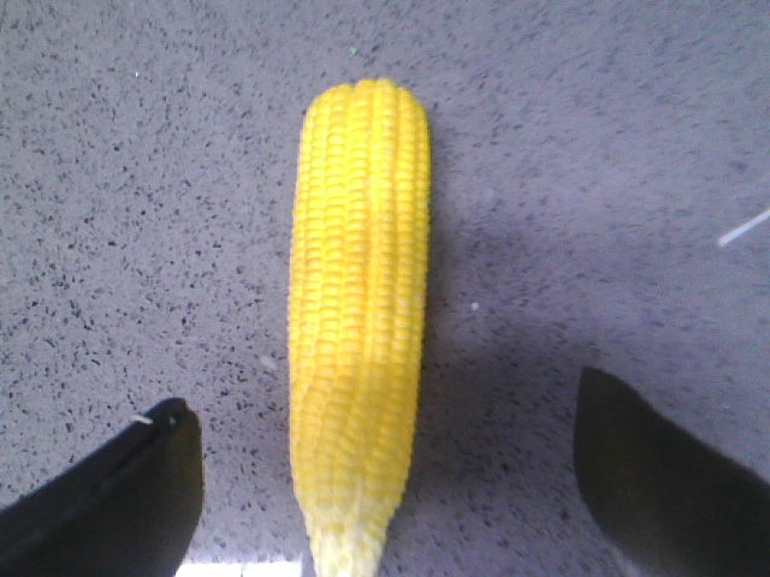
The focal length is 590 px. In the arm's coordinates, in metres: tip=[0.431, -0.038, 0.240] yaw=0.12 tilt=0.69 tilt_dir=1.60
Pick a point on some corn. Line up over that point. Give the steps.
Corn: pixel (359, 243)
Spot straight below the gripper: (379, 451)
Offset right in the image ≈ -0.006 m
Offset up in the image ≈ 0.066 m
Image right, in the arm's axes = (cos(yaw), sin(yaw)) = (cos(0.12), sin(0.12)) = (0.993, 0.120)
Image up, in the arm's axes = (-sin(yaw), cos(yaw)) = (-0.120, 0.993)
Move = offset right * image right + offset up * image up = -0.006 * (0.993, 0.120) + 0.066 * (-0.120, 0.993) = (-0.014, 0.065) m
Target = tip + move = (0.431, -0.038) + (-0.014, 0.065) = (0.417, 0.027) m
Distance to move = sqrt((-0.014)^2 + 0.065^2) = 0.066 m
Lined up to begin with (within 0.02 m)? 0.066 >= 0.02, so no
